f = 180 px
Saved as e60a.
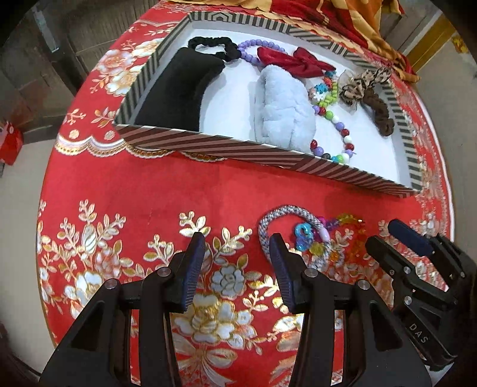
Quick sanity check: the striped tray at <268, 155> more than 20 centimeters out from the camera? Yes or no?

no

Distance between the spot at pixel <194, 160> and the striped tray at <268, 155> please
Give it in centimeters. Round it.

It's about 6 centimeters.

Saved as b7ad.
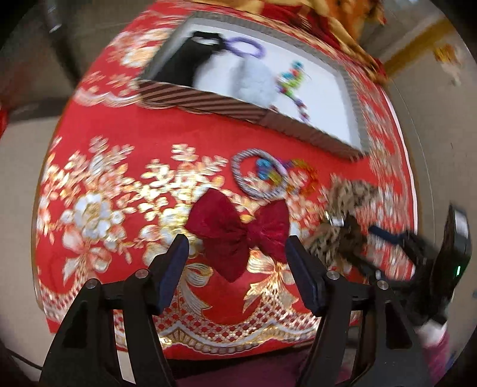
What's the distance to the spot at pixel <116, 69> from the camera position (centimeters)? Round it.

Close to 18 centimeters.

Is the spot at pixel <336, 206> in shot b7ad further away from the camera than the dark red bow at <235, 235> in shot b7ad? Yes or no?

yes

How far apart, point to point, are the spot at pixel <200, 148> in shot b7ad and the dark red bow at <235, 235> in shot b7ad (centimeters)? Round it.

roughly 10 centimeters

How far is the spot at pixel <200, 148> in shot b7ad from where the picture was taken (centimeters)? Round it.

19 centimeters or so.

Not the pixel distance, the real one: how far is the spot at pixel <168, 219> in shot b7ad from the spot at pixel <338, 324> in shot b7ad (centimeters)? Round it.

Roughly 16 centimeters in a straight line.

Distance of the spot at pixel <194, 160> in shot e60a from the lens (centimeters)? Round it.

The spot at pixel <194, 160> in shot e60a sits about 15 centimeters away.

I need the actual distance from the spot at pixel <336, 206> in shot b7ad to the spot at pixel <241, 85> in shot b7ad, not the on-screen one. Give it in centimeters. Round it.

My estimate is 19 centimeters.

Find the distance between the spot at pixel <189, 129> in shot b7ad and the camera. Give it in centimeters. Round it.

Its depth is about 19 centimeters.

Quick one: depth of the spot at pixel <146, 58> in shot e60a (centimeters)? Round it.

Roughly 17 centimeters.

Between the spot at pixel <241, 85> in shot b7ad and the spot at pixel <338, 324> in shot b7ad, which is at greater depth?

The spot at pixel <241, 85> in shot b7ad lies farther out.

